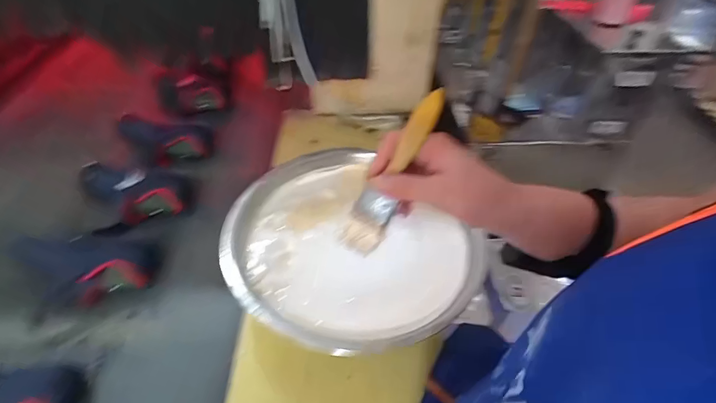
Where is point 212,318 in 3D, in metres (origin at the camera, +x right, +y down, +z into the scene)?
(-0.218, 0.175, 0.569)

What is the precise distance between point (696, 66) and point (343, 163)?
214.0cm

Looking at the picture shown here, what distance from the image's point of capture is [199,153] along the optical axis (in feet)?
2.677

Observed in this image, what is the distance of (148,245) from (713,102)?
267.9cm

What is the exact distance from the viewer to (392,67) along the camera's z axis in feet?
2.751

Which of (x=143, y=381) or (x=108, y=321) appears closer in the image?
(x=143, y=381)

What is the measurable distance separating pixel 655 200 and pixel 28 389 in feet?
2.323

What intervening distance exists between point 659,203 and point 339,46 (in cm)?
63.2

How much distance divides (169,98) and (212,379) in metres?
0.720

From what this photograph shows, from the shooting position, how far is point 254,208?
555mm

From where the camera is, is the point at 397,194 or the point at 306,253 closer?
the point at 397,194

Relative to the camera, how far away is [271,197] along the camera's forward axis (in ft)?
1.868

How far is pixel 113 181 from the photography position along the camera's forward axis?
2.286 ft

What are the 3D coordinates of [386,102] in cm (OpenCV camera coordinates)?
(6.5, -22.9, 87.6)

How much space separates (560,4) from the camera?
95.2 cm

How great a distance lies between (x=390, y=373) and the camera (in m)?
0.441

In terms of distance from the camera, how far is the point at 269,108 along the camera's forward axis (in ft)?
3.831

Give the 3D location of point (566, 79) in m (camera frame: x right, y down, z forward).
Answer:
(0.560, -0.327, 1.019)

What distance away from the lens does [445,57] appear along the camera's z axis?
1.208 metres

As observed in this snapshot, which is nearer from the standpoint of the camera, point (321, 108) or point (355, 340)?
point (355, 340)

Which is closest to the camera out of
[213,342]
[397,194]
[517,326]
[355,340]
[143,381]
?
[397,194]

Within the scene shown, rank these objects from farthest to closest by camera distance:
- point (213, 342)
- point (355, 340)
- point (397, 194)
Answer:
1. point (213, 342)
2. point (355, 340)
3. point (397, 194)

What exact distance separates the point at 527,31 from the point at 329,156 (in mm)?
660
